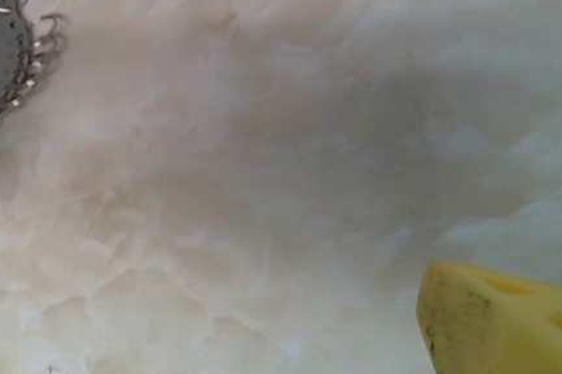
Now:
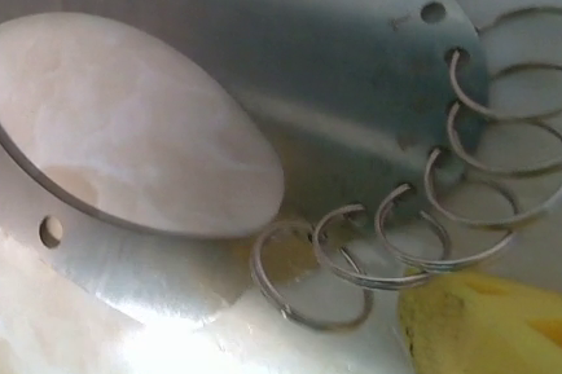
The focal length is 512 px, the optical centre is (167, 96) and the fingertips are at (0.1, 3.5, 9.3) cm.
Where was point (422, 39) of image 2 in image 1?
[10, 34]
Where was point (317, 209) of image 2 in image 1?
out of view
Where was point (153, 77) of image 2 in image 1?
out of view
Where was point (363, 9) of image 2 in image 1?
out of view
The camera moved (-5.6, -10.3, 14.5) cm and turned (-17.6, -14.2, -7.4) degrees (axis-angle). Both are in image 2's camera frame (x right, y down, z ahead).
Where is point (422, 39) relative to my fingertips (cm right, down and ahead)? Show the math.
In image 1: (10, 34)
Lens distortion: small
Corrected for the turn = (10, 34) rotated by (17.6, 14.2, 7.4) degrees = (154, -144)
Disparity in x = 154 - 422 = -268 px
Pixels from centre = 154 - 167 = -13 px
Depth = (focal length × move right - pixels from centre × move ahead) / disparity = (512 × (-5.6) - (-13) × 14.5) / (-268) = (-2867.2 - (-188.5)) / (-268) = -2678.7 / (-268) = 10.0 cm
Right of the camera = (x - centre x) × depth / focal length = (422 - 167) × 10.0 / 512 = 5.0 cm
Down from the camera = (y - centre y) × depth / focal length = (39 - 96) × 10.0 / 512 = -1.1 cm
Offset = (right, down, depth) - fingertips = (5.0, -1.1, 10.0) - (0.1, 3.5, 9.3) = (4.9, -4.6, 0.7) cm
Would the fingertips close on that exact spot? no
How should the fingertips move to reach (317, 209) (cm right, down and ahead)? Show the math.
In image 1: out of view, so can't triangulate
Estimated depth ≈ 10.6 cm
Right of the camera = (x - centre x) × depth / focal length = (317 - 167) × 10.6 / 512 = 3.1 cm
Down from the camera = (y - centre y) × depth / focal length = (209 - 96) × 10.6 / 512 = 2.3 cm
Offset = (right, down, depth) - fingertips = (3.1, 2.3, 10.6) - (0.1, 3.5, 9.3) = (3.0, -1.2, 1.3) cm
Would the fingertips close on that exact spot? no
